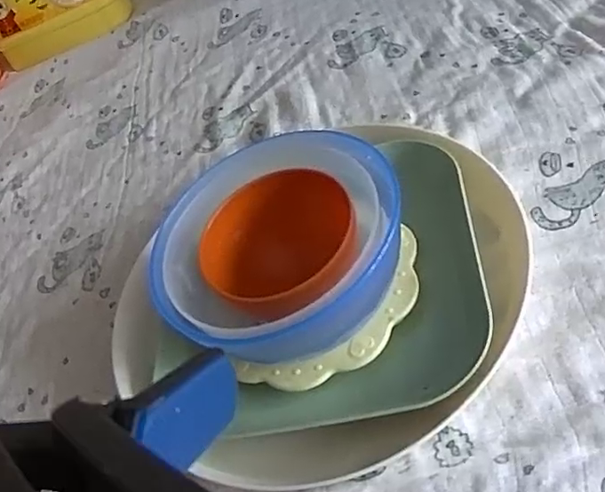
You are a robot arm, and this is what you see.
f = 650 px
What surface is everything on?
It is all on a whitish cloth with a printed animal pattern.
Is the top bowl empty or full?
Empty
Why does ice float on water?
Ice floats because it is less dense than liquid water.
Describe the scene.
A stack of colorful dishes sits on a pale cloth printed with cartoon animals. An orange bowl is nested in a whitish bowl and a blue one, above a scalloped pale dish, a green squarish plate and a large cream round dish. A dark gripper with a blue tip reaches in from the lower left, and part of a yellow object shows in the top left corner.
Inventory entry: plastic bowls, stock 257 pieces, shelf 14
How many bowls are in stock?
257 pieces
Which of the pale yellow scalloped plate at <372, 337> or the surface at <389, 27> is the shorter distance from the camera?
pale yellow scalloped plate at <372, 337>
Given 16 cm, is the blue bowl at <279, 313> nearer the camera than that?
No.
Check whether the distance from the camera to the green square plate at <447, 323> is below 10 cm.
No.
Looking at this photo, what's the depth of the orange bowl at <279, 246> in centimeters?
27.7
